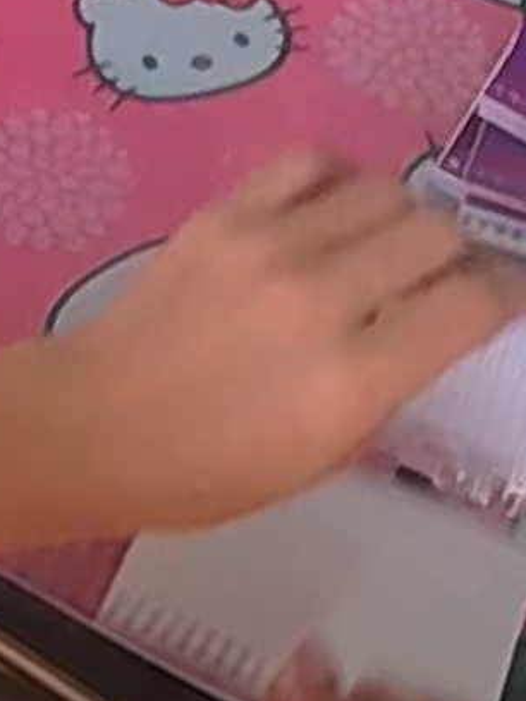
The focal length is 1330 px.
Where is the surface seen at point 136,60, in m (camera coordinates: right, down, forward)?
(-0.053, -0.120, 0.545)

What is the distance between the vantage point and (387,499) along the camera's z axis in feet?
1.547

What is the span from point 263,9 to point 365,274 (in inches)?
9.80

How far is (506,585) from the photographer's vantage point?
46.0 centimetres

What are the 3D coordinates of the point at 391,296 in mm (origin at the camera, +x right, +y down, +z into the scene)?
(33, -14, 345)

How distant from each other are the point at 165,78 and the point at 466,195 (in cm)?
13.7

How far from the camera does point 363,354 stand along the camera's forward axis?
341 mm

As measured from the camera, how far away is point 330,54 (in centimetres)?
55.1

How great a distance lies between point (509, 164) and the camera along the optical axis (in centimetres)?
49.4

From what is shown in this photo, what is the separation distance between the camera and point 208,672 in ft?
1.457

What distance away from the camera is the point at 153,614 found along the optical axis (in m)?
0.451

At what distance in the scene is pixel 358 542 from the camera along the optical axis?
0.466 m

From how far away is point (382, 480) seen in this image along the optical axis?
47.4 centimetres

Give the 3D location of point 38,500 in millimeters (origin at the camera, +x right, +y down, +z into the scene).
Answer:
(-59, 39, 356)

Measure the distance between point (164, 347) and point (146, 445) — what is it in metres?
0.025

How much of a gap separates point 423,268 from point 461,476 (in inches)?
5.42

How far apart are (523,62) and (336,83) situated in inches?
3.29
